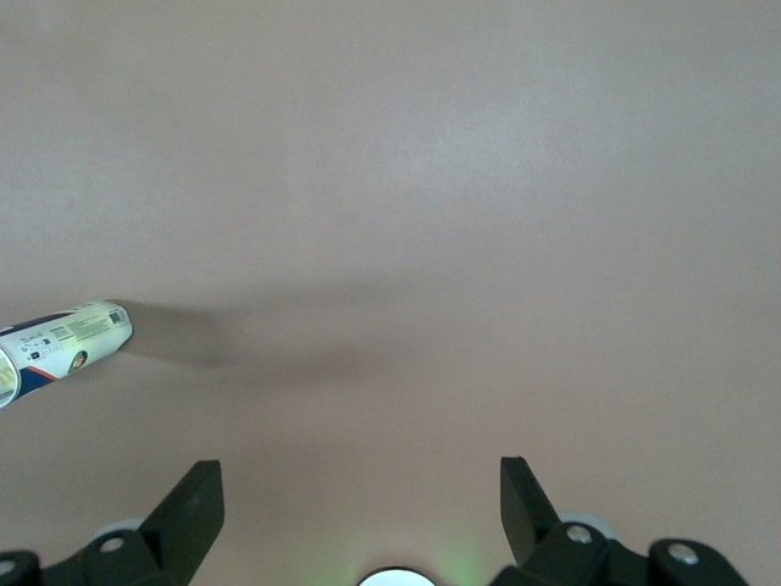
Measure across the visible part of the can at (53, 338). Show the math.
Physical size ≈ 6.8 cm
Endpoints: (43, 318), (70, 373)
Size in the image = √((70 − 43)² + (373 − 318)²) = 61 px
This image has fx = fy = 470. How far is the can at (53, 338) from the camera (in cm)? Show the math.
Distance from the camera = focal length × physical size ÷ size in the image = 470 × 6.8 ÷ 61 = 52.4 cm
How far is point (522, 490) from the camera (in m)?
0.13
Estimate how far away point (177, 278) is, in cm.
63.8
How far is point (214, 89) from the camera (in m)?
0.59
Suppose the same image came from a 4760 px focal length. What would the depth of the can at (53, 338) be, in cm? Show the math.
Distance from the camera = focal length × physical size ÷ size in the image = 4760 × 6.8 ÷ 61 = 530.6 cm
